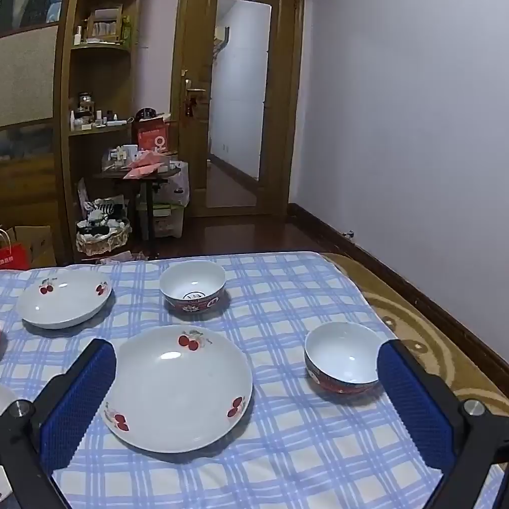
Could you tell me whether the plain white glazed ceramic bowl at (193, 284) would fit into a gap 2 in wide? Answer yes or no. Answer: no
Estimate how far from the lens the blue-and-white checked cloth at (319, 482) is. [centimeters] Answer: about 23.6 cm
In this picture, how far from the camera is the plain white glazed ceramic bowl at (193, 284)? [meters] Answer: about 0.544 m
